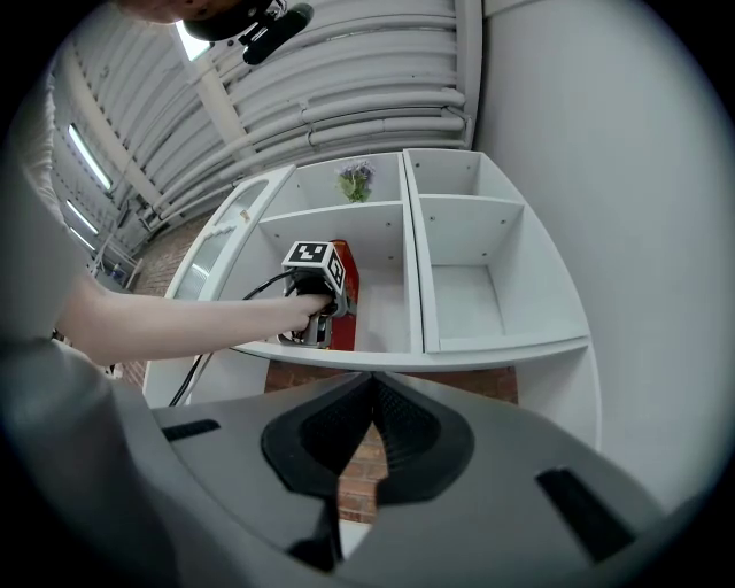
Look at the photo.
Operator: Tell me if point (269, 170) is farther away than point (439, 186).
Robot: yes
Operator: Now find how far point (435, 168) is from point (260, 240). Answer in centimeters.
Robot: ~60.7cm
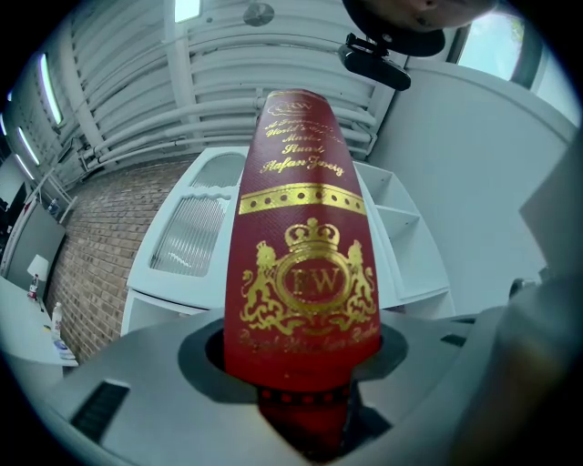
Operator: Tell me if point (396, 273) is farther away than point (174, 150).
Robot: no
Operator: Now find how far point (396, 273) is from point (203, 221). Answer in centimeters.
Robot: ~53.6cm
